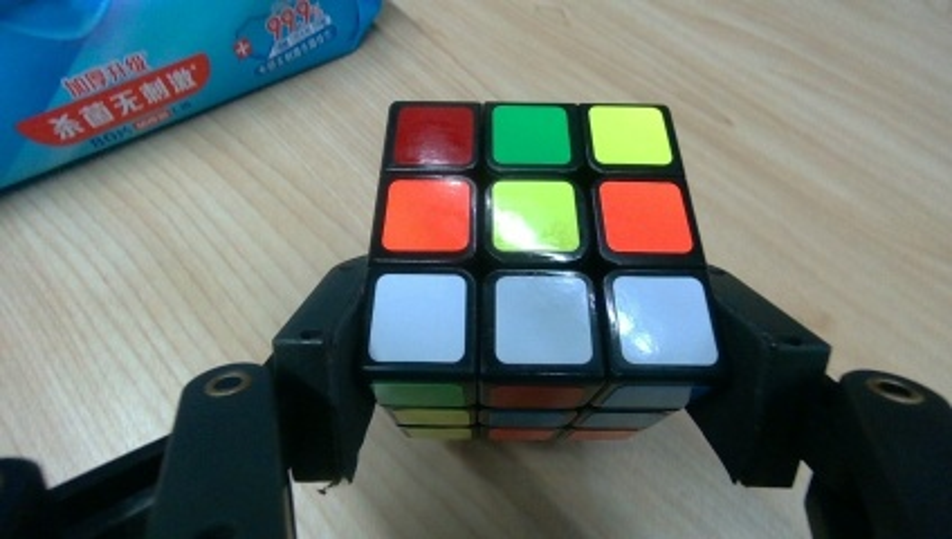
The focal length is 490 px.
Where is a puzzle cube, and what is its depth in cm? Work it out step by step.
Pixel: (537, 241)
Edge pixels: (371, 270), (706, 270)
Size in the image = 706 − 371 = 335 px
Actual size ≈ 4.8 cm
Depth = focal length × actual size ÷ size in the image = 490 × 4.8 ÷ 335 = 7.0 cm
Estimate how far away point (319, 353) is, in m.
0.062
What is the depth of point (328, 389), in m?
0.064
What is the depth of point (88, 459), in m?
0.132
